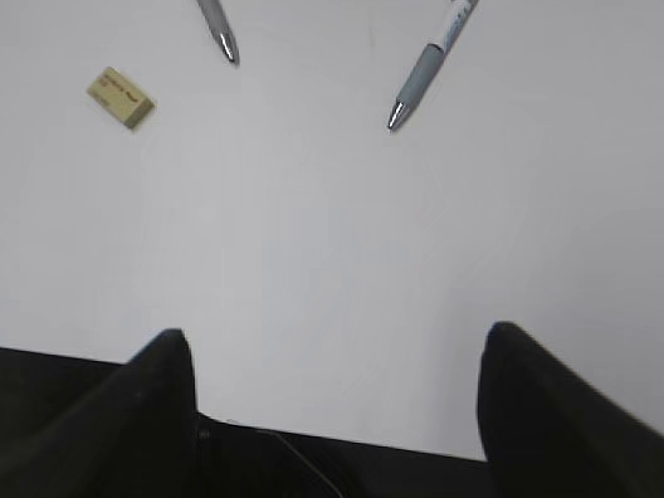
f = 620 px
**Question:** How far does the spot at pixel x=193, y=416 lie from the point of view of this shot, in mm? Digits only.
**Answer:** 121

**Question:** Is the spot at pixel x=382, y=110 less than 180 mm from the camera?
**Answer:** No.

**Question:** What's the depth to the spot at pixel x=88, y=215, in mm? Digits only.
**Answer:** 368

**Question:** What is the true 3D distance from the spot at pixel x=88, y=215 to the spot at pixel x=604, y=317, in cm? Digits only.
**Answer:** 29.8

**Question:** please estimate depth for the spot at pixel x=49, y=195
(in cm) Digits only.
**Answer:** 37.2

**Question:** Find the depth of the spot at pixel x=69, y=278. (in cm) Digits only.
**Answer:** 36.3

